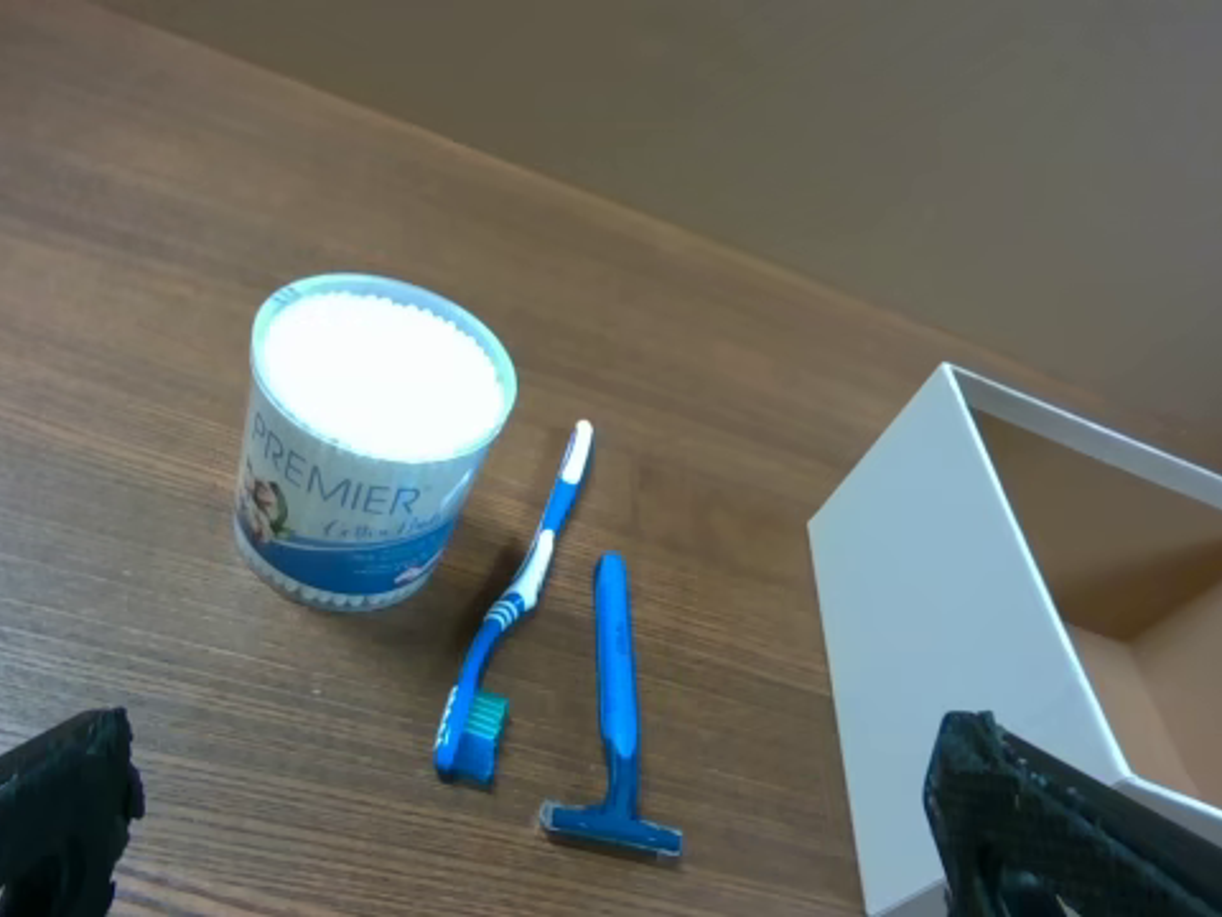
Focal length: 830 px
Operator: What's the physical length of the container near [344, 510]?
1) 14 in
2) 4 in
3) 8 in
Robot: 2
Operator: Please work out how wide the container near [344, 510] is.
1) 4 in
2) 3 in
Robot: 2
